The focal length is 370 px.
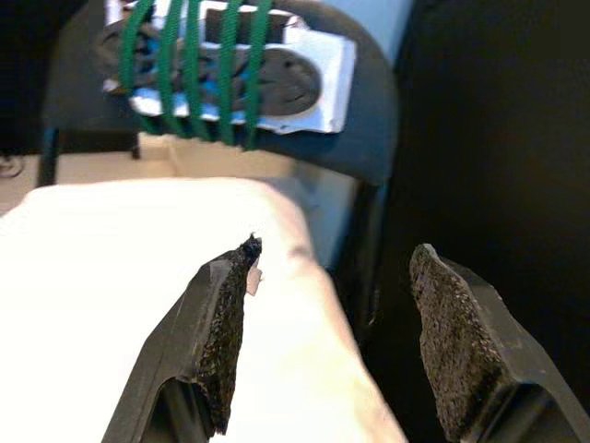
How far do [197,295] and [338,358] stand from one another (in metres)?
0.19

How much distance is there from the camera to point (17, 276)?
26.8cm

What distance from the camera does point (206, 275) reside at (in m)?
0.09

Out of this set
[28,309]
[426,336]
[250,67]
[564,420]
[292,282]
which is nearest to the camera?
[564,420]

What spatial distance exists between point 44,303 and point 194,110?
0.24 metres

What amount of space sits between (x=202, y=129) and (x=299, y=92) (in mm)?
120

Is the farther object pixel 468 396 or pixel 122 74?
pixel 122 74

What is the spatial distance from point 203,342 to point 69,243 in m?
0.29

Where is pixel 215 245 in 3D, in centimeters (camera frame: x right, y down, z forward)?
(-6.9, 2.3, 31.9)

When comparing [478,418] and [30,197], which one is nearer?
[478,418]

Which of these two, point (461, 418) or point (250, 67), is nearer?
point (461, 418)

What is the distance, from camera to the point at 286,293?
0.946ft

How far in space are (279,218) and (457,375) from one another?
32.0cm

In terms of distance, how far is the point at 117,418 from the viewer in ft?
0.20

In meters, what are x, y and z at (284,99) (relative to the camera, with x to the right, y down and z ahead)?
(-0.012, -0.124, 0.385)

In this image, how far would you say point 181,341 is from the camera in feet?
0.23

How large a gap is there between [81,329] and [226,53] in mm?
295

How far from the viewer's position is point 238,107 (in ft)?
1.31

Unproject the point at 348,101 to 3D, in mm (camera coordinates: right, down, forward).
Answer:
(59, -130, 412)

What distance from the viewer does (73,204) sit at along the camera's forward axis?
1.196 feet

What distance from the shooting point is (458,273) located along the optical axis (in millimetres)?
87

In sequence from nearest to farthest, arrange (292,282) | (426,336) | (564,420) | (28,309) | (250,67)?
1. (564,420)
2. (426,336)
3. (28,309)
4. (292,282)
5. (250,67)

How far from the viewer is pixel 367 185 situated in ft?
1.42
